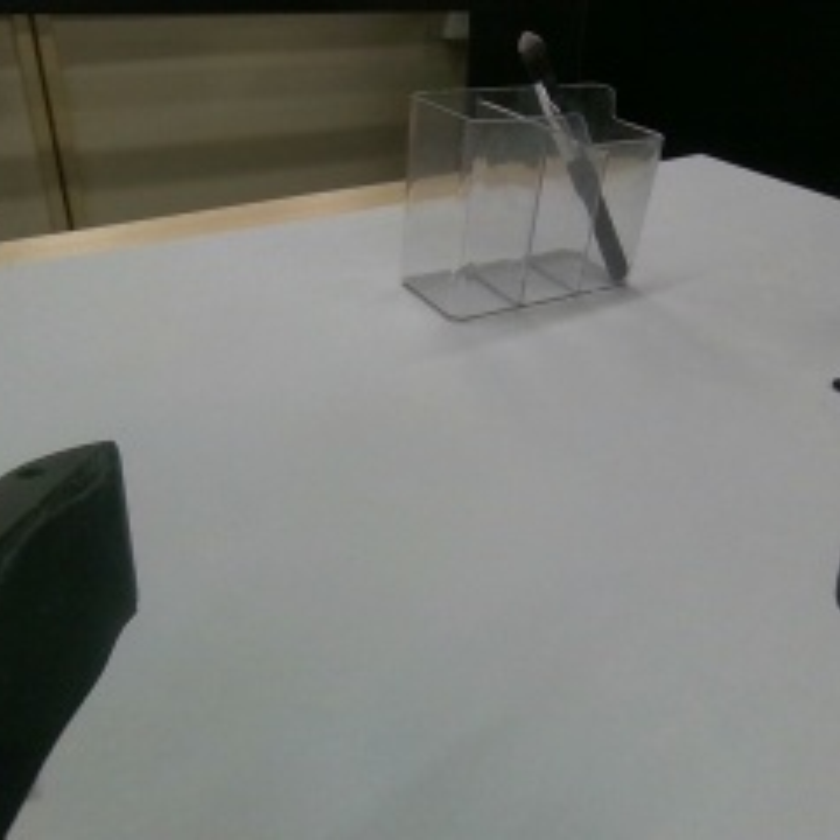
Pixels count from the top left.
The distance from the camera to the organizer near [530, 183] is 36.6 centimeters.
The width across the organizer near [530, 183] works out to 13.0 centimeters.
